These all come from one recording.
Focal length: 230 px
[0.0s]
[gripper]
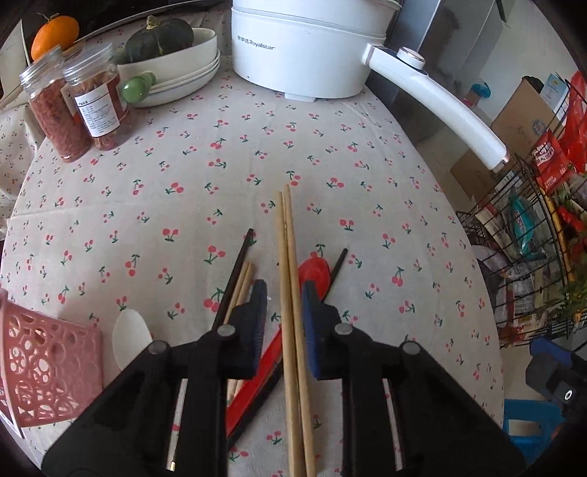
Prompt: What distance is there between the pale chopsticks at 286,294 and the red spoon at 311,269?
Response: approx. 1.2 inches

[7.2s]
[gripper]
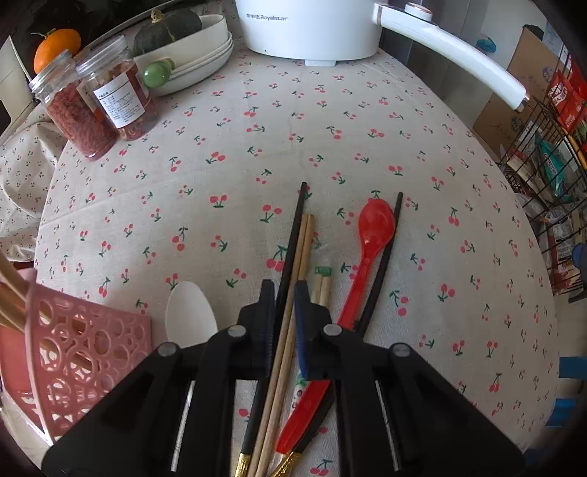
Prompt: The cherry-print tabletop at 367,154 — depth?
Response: approx. 7.1 inches

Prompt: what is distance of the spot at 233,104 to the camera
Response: approx. 8.4 inches

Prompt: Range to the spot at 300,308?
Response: approx. 3.7 inches

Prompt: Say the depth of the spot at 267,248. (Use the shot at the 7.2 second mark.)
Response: approx. 5.9 inches

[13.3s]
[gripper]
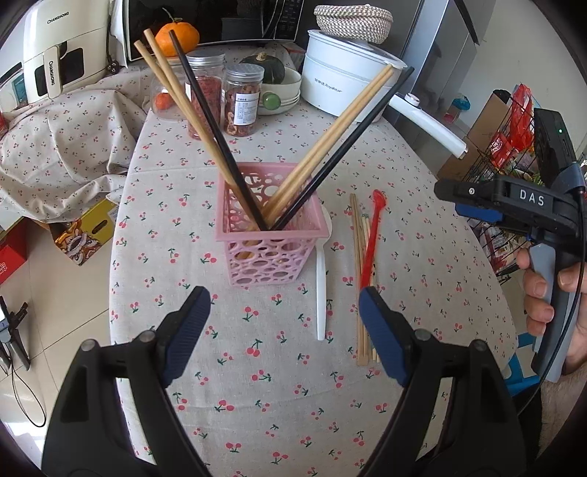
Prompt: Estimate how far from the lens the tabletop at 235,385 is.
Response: approx. 6.6 inches

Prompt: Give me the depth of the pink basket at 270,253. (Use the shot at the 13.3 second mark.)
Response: approx. 6.9 inches

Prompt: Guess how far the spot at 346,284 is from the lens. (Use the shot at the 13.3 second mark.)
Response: approx. 9.6 inches

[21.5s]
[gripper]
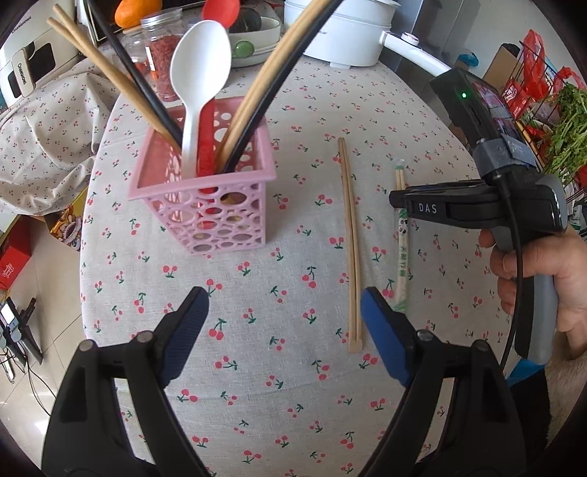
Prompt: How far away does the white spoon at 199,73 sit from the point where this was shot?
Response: approx. 4.1 inches

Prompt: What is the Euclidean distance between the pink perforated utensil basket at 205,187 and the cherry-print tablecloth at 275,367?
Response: approx. 5.5 inches

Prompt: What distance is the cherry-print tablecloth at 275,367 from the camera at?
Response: approx. 6.0 inches

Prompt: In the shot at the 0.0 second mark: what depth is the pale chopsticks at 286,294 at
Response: approx. 5.6 inches

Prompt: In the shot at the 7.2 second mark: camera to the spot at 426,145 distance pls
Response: approx. 7.3 inches

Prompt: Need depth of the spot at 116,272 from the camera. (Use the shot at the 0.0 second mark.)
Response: approx. 5.6 inches

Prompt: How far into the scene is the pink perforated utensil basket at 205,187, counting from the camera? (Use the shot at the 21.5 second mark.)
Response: approx. 3.9 inches

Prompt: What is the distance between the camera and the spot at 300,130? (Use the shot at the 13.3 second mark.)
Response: approx. 15.8 inches

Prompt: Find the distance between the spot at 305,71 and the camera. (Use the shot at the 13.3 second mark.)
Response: approx. 16.3 inches

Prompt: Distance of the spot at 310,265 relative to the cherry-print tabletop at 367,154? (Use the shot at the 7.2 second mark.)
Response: approx. 4.4 inches

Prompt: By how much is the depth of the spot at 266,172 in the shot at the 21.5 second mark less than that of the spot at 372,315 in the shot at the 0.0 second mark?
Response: 2.2 inches

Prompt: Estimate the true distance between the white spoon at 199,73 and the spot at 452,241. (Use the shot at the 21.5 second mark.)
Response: approx. 11.4 inches

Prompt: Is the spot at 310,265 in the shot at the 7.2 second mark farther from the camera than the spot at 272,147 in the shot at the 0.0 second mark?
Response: no

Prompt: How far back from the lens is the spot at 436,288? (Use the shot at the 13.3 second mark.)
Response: approx. 10.1 inches

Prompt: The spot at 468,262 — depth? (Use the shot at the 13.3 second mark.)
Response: approx. 11.5 inches

